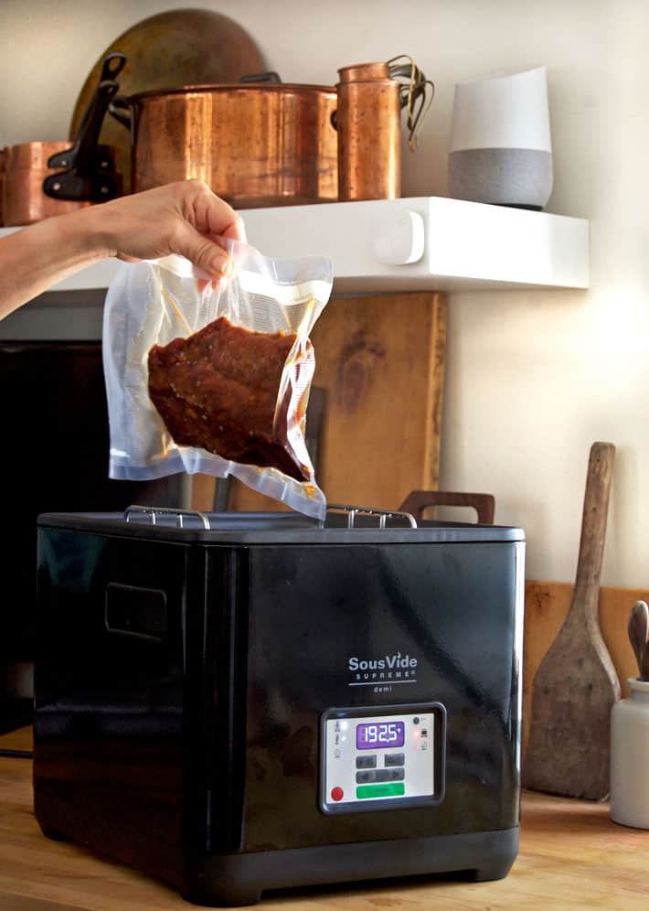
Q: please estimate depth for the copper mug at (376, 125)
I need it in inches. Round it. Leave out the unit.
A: 82
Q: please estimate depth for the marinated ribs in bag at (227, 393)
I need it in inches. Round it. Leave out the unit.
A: 73
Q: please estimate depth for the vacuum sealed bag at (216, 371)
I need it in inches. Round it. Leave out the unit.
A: 73
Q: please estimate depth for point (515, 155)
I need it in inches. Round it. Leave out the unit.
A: 82
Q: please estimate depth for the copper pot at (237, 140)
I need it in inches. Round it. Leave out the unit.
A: 84
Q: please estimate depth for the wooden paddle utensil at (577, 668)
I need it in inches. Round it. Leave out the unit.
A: 82
